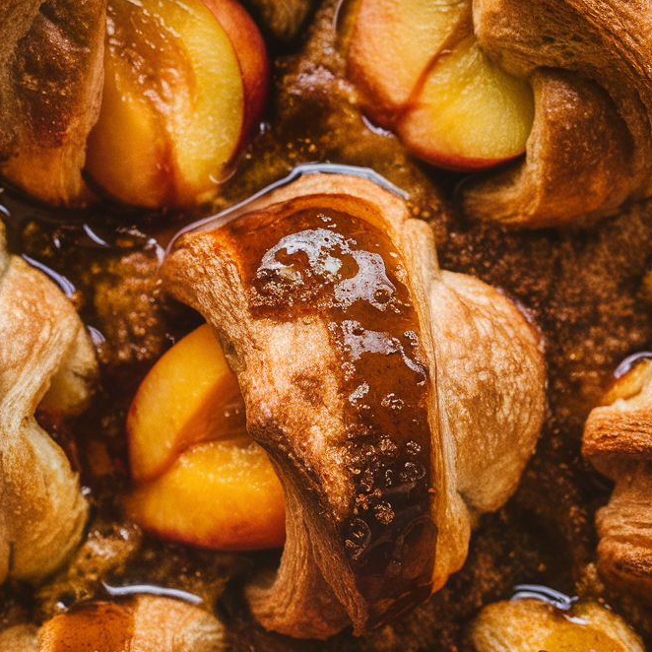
Along the camera's viewing axis, the peach slice located at (x=173, y=86) is 226 millimetres out.
Measured from the camera, the golden brown pastry located at (x=362, y=393) is 201 millimetres away.
The 3D distance between the golden brown pastry located at (x=362, y=393) and the peach slice located at (x=173, y=86) comes to 77 millimetres.
Along the camera's viewing axis, the spot at (x=257, y=258) is 209 millimetres out.
Seen from the camera, the spot at (x=417, y=377) lies at a depth of 205 millimetres.
The range from the camera to the spot at (x=82, y=639) is 218 millimetres.
The photo places the spot at (x=348, y=650) at a depth of 246 millimetres.
The real-world distance between the spot at (x=257, y=258) and the spot at (x=417, y=377) is approximately 37 millimetres.
